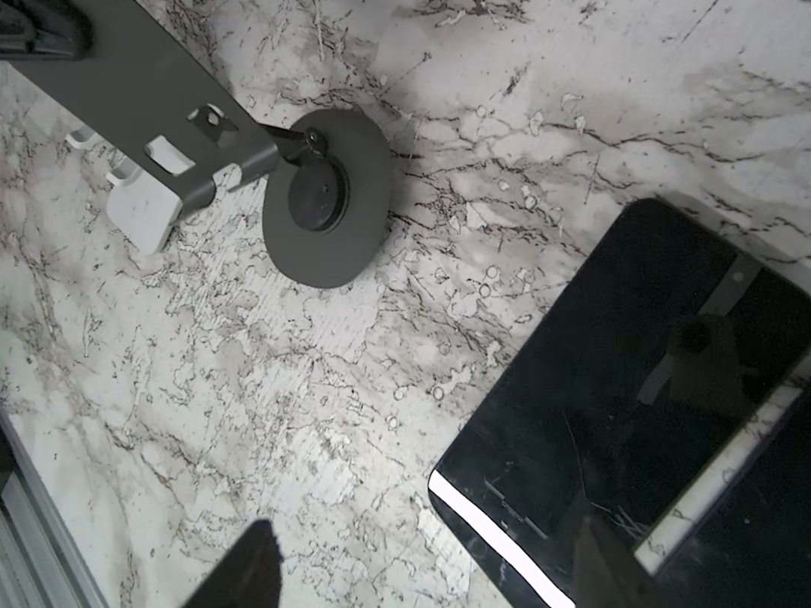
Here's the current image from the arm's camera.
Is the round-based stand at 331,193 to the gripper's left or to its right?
left
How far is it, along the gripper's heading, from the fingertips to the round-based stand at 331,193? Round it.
approximately 16 cm
